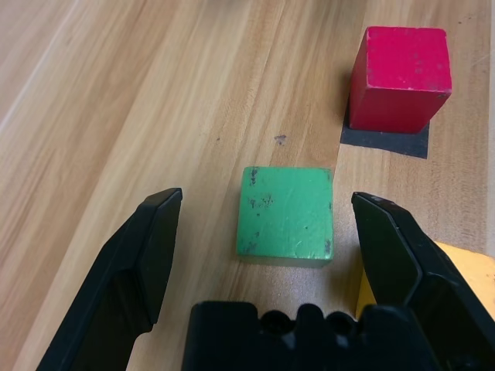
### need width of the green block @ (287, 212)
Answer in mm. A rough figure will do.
40

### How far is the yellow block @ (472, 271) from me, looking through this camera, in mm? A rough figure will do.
115

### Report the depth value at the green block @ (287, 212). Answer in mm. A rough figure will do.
130

